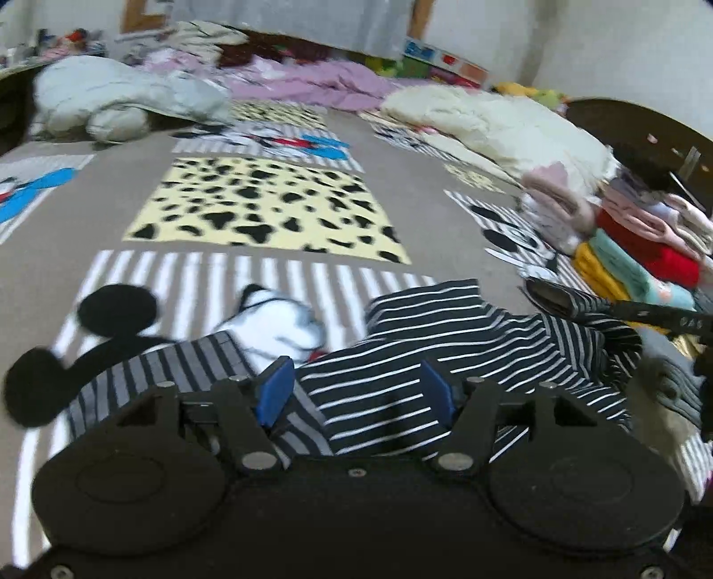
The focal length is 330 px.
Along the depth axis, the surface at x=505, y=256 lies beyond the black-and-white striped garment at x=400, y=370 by 0.229 m.
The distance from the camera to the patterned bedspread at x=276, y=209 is 0.378 m.
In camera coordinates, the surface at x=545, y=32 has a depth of 1.293 m.
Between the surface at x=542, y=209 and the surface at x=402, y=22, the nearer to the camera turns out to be the surface at x=542, y=209.
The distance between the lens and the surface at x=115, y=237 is 0.269 m.
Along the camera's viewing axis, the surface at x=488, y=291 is 0.363 m out.
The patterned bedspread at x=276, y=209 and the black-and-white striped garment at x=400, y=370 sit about 0.249 m from each other.
